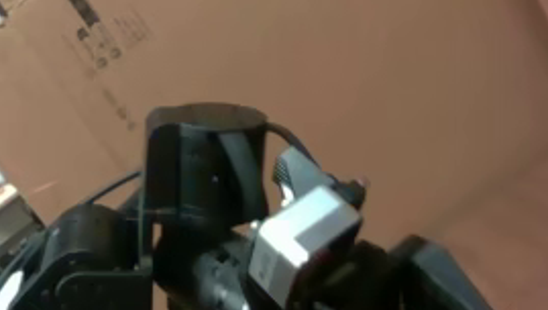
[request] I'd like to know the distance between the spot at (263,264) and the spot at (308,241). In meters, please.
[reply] I'd say 0.023 meters.
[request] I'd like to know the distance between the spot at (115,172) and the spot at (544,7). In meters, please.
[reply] I'd say 0.635 meters.
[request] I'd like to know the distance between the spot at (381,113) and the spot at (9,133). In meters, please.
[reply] I'd say 0.576 meters.
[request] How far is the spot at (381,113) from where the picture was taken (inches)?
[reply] Maybe 43.0 inches.
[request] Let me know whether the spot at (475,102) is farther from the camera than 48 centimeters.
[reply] yes
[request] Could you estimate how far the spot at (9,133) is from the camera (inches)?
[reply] Its depth is about 36.3 inches.
